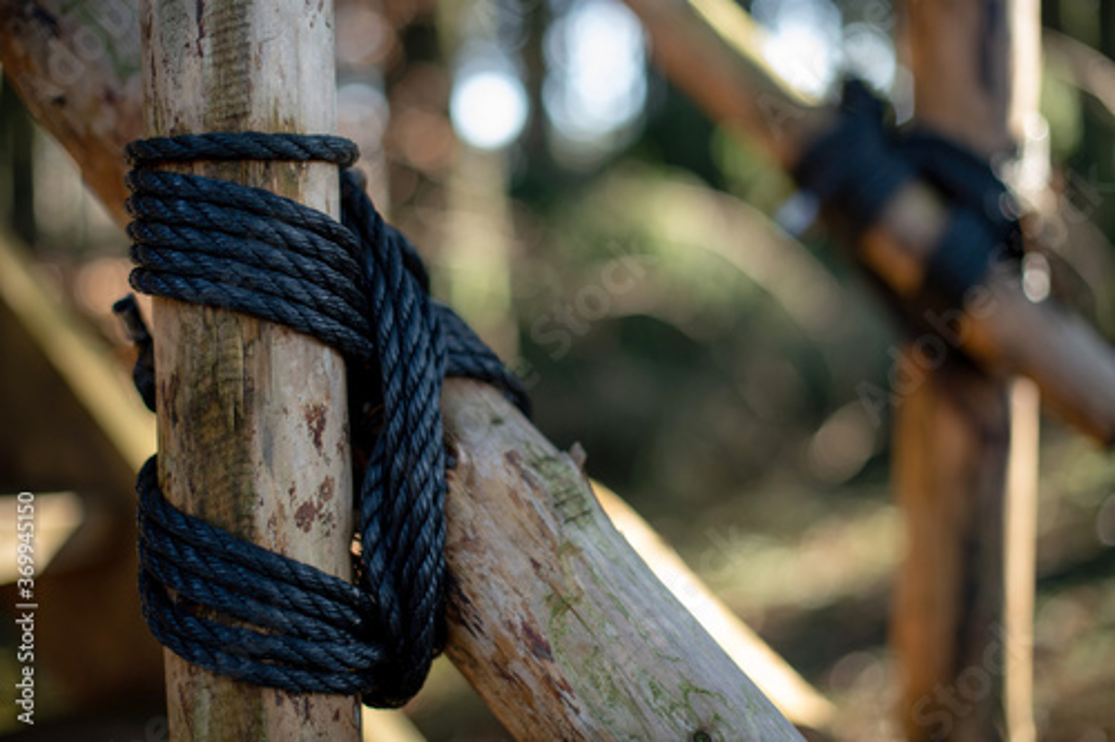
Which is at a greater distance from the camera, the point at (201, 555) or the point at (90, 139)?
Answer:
Probably the point at (90, 139).
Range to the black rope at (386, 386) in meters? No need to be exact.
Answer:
About 0.45m from the camera.
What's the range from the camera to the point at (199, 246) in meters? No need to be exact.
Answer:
Around 0.43m.
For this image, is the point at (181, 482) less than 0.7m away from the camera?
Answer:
yes
